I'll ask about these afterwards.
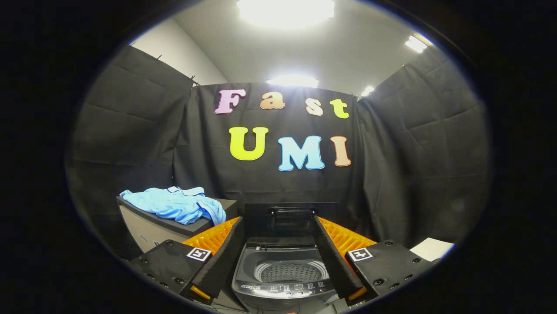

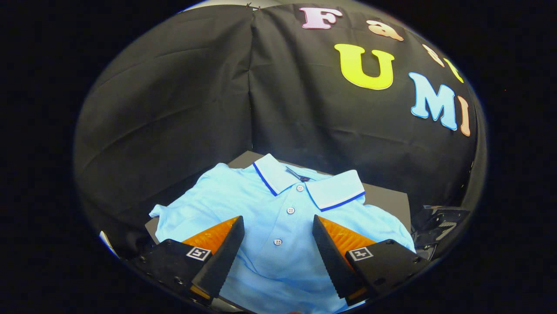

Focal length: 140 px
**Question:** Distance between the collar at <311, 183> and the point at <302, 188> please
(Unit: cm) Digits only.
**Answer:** 1.5

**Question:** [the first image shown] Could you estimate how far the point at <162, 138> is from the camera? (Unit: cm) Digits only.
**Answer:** 77.1

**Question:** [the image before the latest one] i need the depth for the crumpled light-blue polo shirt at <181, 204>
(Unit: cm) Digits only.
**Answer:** 29.7

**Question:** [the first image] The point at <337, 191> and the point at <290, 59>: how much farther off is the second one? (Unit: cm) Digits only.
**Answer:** 73.1

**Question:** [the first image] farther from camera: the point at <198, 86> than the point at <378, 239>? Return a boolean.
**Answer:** True

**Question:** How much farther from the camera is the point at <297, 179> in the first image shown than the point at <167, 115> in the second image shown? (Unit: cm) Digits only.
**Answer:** 66.2

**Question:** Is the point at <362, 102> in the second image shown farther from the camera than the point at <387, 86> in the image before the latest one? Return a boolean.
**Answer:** False

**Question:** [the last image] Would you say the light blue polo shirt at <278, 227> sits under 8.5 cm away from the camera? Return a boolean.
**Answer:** False

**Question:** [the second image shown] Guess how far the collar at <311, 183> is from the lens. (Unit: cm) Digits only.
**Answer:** 19.5

